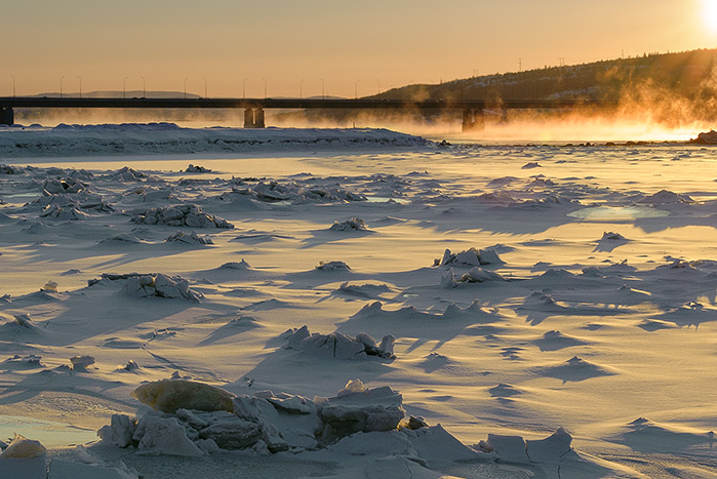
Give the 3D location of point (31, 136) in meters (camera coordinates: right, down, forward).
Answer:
(-12.49, -3.90, 39.33)

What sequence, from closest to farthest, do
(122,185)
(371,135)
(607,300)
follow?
1. (607,300)
2. (122,185)
3. (371,135)

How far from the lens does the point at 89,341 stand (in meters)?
5.36

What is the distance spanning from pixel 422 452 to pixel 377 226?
7546 mm

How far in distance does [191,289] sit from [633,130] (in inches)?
2295

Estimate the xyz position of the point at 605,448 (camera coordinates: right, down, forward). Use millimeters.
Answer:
(888, 753, 3710)

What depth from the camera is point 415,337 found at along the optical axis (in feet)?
18.2

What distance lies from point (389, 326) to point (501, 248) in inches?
133

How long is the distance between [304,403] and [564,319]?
2591 millimetres

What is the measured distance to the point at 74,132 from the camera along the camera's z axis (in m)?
46.0

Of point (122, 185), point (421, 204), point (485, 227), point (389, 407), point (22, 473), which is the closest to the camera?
point (22, 473)

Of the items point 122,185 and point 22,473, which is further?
point 122,185

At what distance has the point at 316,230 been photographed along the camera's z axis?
10684 mm

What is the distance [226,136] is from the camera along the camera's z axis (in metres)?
47.0

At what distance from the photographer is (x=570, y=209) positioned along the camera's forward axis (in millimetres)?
12762

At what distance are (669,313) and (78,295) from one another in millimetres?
3675

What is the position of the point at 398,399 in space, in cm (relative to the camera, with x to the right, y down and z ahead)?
(15, 61, 395)

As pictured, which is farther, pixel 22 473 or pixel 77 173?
pixel 77 173

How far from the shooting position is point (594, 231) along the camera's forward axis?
10548 mm

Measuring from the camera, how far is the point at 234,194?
552 inches

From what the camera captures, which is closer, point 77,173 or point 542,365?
point 542,365

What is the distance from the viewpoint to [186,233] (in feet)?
31.6

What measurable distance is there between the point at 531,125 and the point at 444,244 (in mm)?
71855
